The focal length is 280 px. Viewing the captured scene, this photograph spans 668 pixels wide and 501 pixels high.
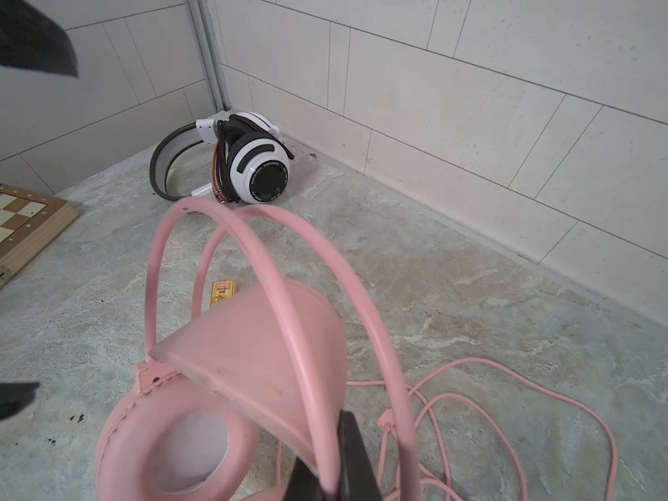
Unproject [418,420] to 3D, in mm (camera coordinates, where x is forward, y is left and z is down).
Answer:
(286, -88, 168)

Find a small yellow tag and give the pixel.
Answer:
[223,293]

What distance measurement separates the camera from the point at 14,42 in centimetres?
7.8

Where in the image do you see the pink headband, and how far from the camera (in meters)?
[284,309], 0.071 meters

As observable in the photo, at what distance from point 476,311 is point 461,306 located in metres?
0.02

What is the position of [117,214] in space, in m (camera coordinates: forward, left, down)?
(0.451, 0.346, -0.052)

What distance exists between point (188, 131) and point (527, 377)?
24.06 inches

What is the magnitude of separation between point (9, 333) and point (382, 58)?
590 millimetres

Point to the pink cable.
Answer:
(502, 434)

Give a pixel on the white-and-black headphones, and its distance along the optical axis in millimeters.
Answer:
[257, 170], 411 millimeters

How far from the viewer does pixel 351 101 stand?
0.50 m

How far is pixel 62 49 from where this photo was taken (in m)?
0.08

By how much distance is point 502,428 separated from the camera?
11.43 inches

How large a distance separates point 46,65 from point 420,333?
361mm

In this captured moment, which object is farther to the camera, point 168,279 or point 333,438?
point 168,279

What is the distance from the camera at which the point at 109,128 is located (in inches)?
21.79

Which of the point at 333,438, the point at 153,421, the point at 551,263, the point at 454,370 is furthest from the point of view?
the point at 551,263

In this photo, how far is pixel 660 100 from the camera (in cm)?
29.4

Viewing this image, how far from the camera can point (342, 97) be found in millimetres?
510

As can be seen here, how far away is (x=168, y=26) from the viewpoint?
1.851 ft

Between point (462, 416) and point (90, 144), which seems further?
point (90, 144)
